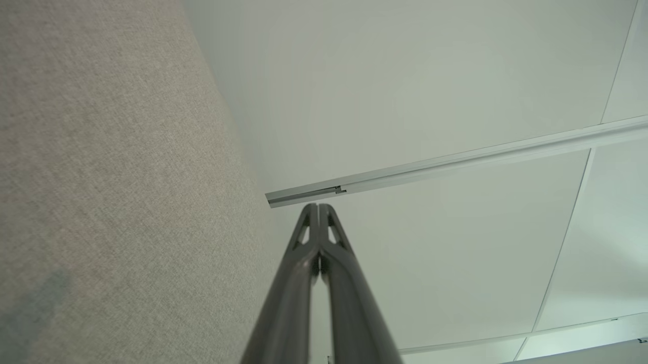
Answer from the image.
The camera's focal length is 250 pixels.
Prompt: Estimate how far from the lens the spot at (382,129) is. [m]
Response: Close to 0.694 m.

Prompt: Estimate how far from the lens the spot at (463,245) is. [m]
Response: Close to 0.910 m.

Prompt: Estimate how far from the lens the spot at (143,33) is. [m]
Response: Close to 0.207 m.

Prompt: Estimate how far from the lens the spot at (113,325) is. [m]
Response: Close to 0.137 m.

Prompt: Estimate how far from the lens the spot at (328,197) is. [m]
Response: Close to 0.807 m.

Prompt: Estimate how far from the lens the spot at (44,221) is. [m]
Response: Close to 0.115 m.

